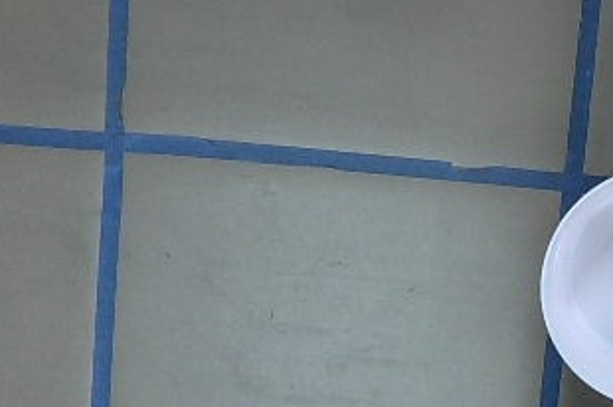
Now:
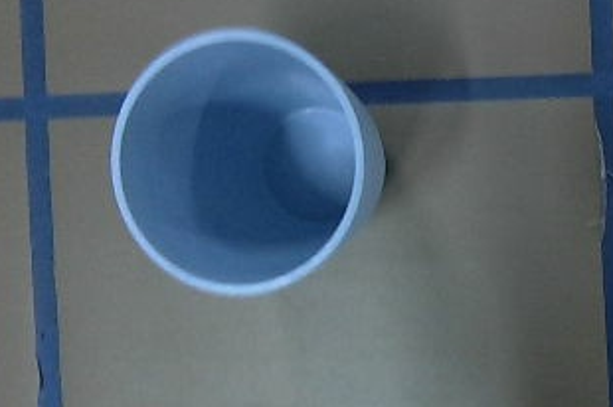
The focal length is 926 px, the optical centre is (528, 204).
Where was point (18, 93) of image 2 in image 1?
out of view
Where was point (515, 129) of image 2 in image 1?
out of view
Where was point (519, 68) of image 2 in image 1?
out of view
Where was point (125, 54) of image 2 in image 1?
out of view
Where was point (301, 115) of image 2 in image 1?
out of view
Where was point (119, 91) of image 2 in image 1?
out of view
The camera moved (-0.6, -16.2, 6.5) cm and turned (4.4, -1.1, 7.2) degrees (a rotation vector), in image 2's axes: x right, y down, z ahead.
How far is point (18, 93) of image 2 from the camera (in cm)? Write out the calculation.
Match in image 1: out of view, so can't triangulate
Depth by eye ≈ 39.2 cm
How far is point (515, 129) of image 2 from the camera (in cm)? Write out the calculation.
Match in image 1: out of view, so can't triangulate
Depth by eye ≈ 39.0 cm
